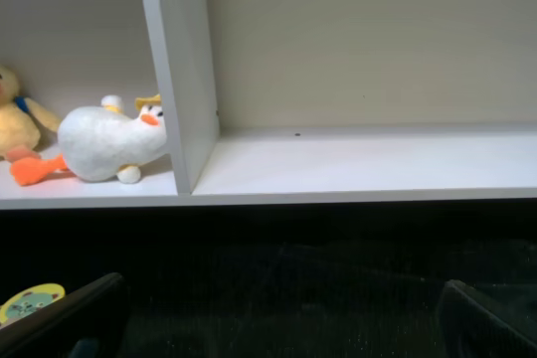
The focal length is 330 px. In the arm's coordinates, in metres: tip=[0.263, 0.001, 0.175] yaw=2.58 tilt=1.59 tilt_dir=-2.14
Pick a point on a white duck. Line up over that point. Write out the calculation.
White duck: at (109, 143)
Going straight down, the gripper lands: below the picture
Offset right in the picture: about -0.176 m
Offset up in the picture: about 0.224 m
Picture right, in the arm's axes = (cos(yaw), sin(yaw)) = (cos(2.58), sin(2.58)) = (-0.846, 0.533)
Picture up, in the arm's axes = (-sin(yaw), cos(yaw)) = (-0.533, -0.846)
Move = offset right * picture right + offset up * picture up = -0.176 * (-0.846, 0.533) + 0.224 * (-0.533, -0.846) = (0.030, -0.283) m
Target = tip + move = (0.263, 0.001) + (0.030, -0.283) = (0.293, -0.282) m
Length of the move = sqrt(0.030^2 + (-0.283)^2) = 0.285 m
Lined up already (within 0.02 m)? 0.285 >= 0.02, so no
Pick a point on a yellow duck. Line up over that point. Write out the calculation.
Yellow duck: at (3, 129)
Going straight down, the gripper lands: below the picture
Offset right in the picture: about -0.336 m
Offset up in the picture: about 0.286 m
Picture right, in the arm's axes = (cos(yaw), sin(yaw)) = (cos(2.58), sin(2.58)) = (-0.846, 0.533)
Picture up, in the arm's axes = (-sin(yaw), cos(yaw)) = (-0.533, -0.846)
Move = offset right * picture right + offset up * picture up = -0.336 * (-0.846, 0.533) + 0.286 * (-0.533, -0.846) = (0.132, -0.421) m
Target = tip + move = (0.263, 0.001) + (0.132, -0.421) = (0.395, -0.420) m
Length of the move = sqrt(0.132^2 + (-0.421)^2) = 0.441 m
Lined up already (within 0.02 m)? 0.441 >= 0.02, so no
